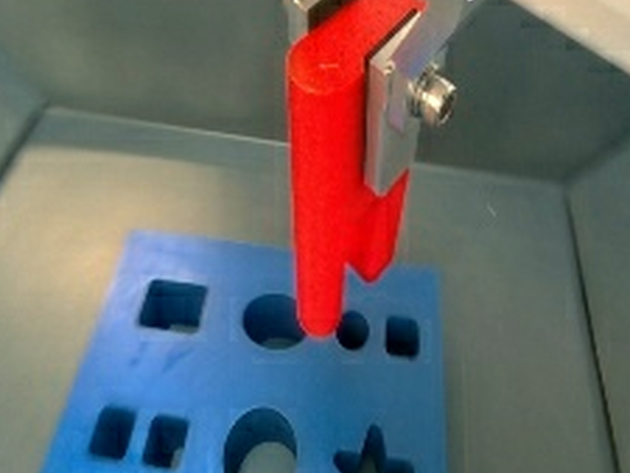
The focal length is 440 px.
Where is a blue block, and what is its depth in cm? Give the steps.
Pixel: (197, 365)
Opposite edges: (65, 410), (443, 410)
Apparent span = 443 - 65 = 378 px
Physical span ~ 22.8 cm
Depth = focal length * physical span / apparent span = 440 * 22.8 / 378 = 26.5 cm
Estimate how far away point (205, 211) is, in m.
0.40
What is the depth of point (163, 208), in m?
0.40
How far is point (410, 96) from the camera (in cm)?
11.3
